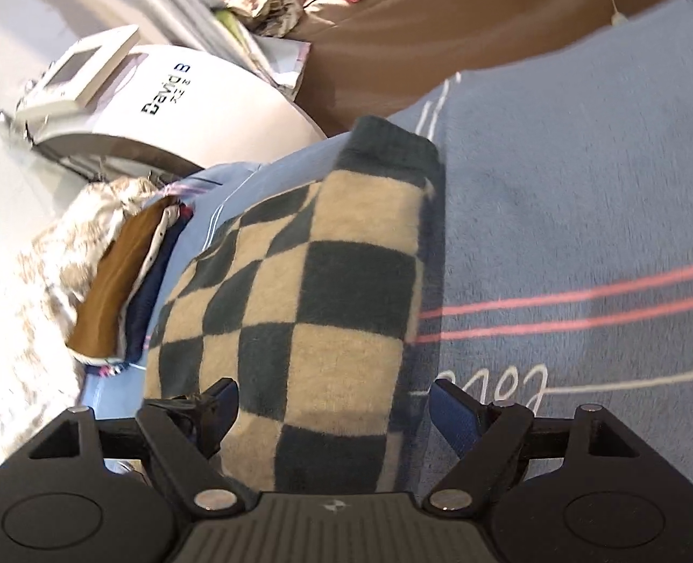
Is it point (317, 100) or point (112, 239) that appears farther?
point (317, 100)

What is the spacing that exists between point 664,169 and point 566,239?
5.8 cm

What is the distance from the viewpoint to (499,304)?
0.564ft

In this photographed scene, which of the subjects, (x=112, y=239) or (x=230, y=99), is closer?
(x=112, y=239)

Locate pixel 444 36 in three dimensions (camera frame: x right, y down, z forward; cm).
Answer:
(22.5, -55.1, 74.5)

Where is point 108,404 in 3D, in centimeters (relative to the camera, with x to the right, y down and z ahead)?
(-34.3, 18.0, 47.7)

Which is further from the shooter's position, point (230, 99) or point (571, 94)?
point (230, 99)

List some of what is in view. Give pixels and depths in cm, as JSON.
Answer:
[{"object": "white machine", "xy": [175, 102], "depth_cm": 72.2}, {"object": "checkered sweater", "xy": [304, 301], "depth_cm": 18.5}]

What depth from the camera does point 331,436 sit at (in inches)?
6.43

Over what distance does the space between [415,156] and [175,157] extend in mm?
638

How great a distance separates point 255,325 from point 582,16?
87.2cm

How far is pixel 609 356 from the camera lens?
12.3 cm

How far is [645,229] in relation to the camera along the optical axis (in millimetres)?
123

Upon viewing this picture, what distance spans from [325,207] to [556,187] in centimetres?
11.5

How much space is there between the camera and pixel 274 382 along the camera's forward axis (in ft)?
0.587

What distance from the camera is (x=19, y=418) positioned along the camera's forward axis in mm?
532

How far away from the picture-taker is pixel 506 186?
189mm

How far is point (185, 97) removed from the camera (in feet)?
2.420
